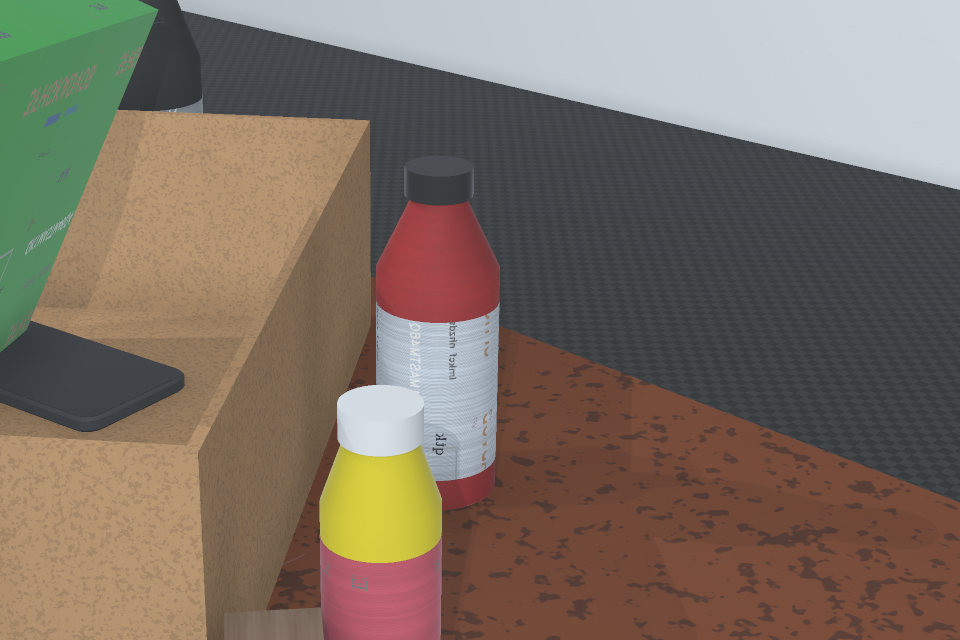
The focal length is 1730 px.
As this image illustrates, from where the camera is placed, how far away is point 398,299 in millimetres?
752

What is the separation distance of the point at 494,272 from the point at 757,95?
3564 millimetres

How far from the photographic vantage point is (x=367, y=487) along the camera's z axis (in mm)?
591

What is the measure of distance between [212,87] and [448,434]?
3993 millimetres

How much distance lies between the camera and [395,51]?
16.256ft

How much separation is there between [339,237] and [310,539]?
16.5cm

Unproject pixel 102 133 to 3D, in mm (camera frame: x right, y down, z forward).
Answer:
(-195, -97, 898)

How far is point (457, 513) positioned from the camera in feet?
2.57

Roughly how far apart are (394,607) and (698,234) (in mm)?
3079

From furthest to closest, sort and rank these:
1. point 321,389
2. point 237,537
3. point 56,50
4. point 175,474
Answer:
point 321,389
point 56,50
point 237,537
point 175,474

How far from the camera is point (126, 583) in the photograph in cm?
59.2

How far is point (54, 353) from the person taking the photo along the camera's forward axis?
912 millimetres

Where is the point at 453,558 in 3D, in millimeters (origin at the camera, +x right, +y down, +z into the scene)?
(-11, 103, 746)

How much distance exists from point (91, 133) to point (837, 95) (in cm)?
340.2

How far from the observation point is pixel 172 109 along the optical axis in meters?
0.97

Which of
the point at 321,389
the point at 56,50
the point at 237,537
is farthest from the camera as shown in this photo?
the point at 321,389

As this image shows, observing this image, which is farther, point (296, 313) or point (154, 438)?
point (154, 438)

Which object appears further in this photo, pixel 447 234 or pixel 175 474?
pixel 447 234

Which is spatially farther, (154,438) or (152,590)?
(154,438)

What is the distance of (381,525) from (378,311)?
0.19 metres

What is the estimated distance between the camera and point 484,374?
2.529 feet

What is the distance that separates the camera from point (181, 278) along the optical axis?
3.210ft

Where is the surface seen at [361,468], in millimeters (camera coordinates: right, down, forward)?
(-40, 51, 591)
